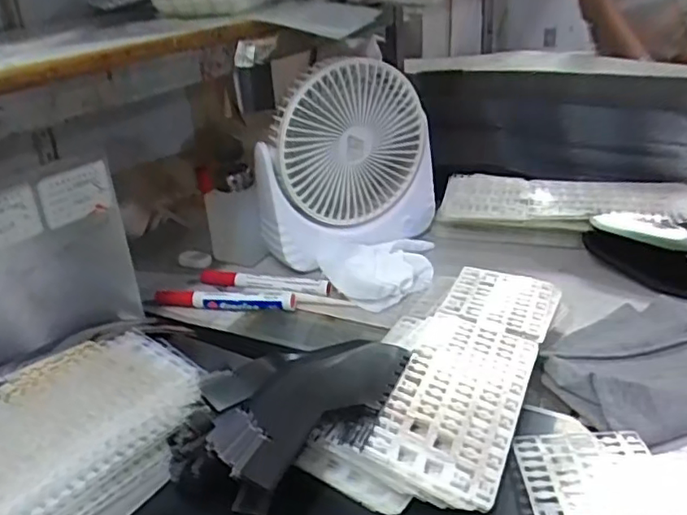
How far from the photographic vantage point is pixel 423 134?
0.633 metres

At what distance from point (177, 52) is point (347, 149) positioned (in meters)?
0.218

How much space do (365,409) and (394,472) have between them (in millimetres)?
44

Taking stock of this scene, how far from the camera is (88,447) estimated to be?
37.0 centimetres

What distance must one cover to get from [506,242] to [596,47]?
73.6cm

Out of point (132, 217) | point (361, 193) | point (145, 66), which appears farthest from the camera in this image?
point (132, 217)

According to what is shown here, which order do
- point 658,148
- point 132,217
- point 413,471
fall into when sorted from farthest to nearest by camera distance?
point 132,217 → point 658,148 → point 413,471

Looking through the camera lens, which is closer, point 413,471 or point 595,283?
point 413,471

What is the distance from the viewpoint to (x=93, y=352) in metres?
0.440

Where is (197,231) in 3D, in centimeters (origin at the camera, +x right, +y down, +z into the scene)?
(-17.2, -3.0, 72.0)

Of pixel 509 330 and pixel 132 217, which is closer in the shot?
pixel 509 330

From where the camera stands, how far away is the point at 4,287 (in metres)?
0.453

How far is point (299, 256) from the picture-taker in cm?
62.1

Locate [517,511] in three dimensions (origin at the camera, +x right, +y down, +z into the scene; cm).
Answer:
(9.9, 14.4, 34.7)

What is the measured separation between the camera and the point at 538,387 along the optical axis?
448 millimetres

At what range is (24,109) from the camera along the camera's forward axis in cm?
34.1

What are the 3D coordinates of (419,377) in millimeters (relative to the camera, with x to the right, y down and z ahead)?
(50, 79, 402)

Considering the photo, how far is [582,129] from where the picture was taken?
2.483ft

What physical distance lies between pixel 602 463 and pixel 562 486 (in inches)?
1.35

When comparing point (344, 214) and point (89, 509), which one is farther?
point (344, 214)

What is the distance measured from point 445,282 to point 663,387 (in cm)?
21.3

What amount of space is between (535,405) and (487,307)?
0.090 meters

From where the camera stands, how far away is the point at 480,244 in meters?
0.683
